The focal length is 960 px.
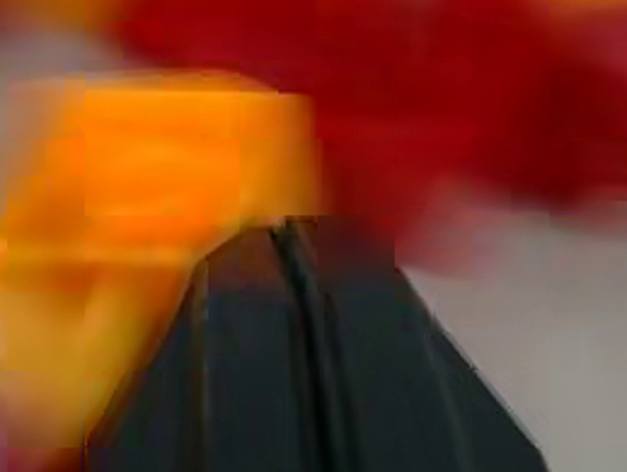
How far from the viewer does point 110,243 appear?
103 mm

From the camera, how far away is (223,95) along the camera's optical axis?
124mm

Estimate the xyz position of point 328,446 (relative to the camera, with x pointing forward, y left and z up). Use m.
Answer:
(0.064, -0.001, -0.014)

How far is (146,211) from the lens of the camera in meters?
0.10

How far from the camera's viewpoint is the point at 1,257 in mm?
107

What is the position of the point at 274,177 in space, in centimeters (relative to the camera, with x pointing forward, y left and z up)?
(11.3, 0.5, 0.7)

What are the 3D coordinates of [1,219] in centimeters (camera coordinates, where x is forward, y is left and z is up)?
(11.2, 3.8, 0.2)

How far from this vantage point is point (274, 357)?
0.226 ft

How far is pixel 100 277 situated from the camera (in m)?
0.10

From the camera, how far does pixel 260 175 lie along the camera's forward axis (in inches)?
4.41

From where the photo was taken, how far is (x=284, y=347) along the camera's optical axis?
0.07 m

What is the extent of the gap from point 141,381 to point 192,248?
0.108 ft

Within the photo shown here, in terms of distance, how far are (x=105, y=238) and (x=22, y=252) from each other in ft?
0.04

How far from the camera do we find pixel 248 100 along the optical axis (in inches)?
4.81
